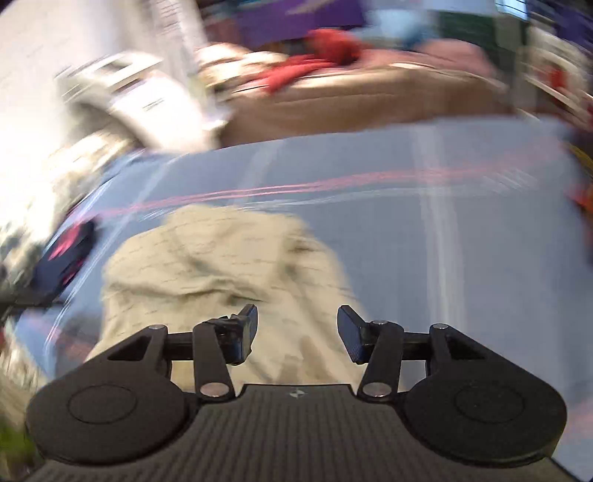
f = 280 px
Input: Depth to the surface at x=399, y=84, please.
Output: about 92.9cm
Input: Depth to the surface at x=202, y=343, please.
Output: about 7.9cm
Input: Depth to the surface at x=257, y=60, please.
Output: about 132.5cm
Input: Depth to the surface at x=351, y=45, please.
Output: about 97.4cm
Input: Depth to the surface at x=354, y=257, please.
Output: about 31.3cm
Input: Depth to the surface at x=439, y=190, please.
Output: about 34.5cm
